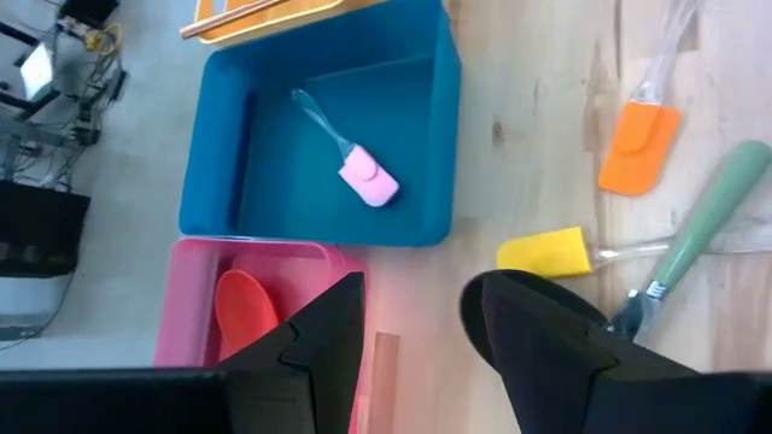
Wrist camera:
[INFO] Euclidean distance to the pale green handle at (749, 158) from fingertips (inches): 9
